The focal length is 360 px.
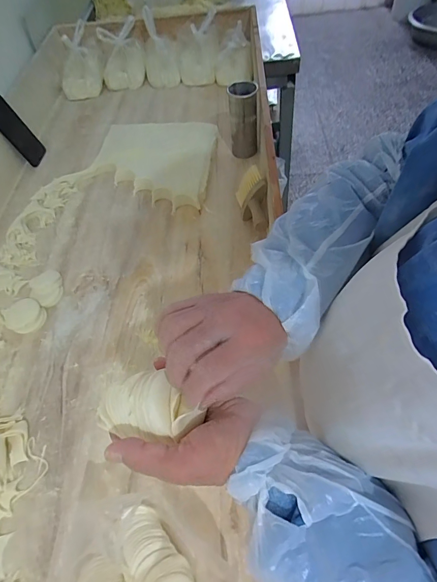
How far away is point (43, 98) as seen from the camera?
99.3cm

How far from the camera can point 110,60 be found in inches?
42.45

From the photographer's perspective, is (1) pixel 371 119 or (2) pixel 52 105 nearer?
(2) pixel 52 105

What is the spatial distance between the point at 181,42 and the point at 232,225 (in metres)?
0.66

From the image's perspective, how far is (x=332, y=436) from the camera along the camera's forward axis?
27.7cm

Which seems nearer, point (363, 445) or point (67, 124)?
point (363, 445)

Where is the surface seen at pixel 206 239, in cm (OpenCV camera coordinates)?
(-2.6, -10.5, 74.1)

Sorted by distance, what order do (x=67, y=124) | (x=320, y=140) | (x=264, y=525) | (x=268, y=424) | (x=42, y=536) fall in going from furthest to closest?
(x=320, y=140) → (x=67, y=124) → (x=42, y=536) → (x=268, y=424) → (x=264, y=525)

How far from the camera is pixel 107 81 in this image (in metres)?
1.09

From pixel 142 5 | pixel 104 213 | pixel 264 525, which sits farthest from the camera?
pixel 142 5

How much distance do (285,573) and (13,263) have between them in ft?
2.36

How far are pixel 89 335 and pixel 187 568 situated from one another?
1.246 ft

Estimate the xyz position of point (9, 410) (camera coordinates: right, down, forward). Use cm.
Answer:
(-33.0, 18.9, 56.8)

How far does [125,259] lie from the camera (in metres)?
0.72

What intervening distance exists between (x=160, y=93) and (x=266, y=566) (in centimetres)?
118.9

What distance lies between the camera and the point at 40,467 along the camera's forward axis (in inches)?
20.40

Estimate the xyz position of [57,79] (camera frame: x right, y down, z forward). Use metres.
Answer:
(-0.464, -0.607, 1.034)

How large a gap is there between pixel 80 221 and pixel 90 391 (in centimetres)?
40.1

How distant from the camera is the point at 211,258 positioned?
2.333ft

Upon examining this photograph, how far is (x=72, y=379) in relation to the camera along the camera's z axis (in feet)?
1.93

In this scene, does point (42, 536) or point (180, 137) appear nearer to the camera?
point (42, 536)

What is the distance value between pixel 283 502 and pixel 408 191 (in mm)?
247

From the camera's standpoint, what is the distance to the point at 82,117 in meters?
1.03
